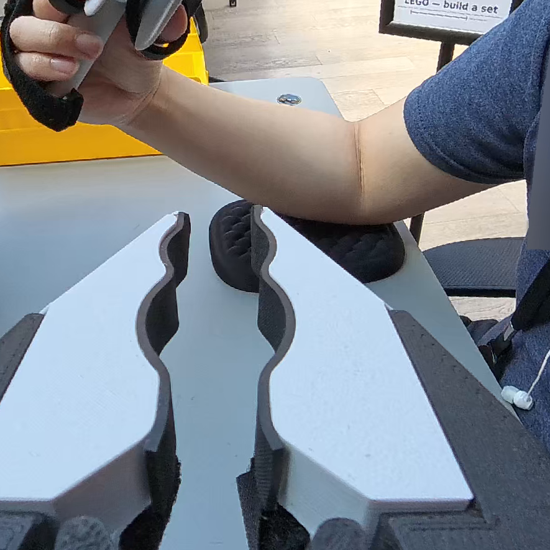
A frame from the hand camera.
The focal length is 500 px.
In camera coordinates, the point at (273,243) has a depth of 11.6 cm.
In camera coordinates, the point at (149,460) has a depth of 7.0 cm.
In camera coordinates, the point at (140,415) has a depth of 7.4 cm.
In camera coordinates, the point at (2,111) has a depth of 52.8 cm.
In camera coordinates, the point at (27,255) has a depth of 47.6 cm.
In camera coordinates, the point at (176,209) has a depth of 53.8 cm.
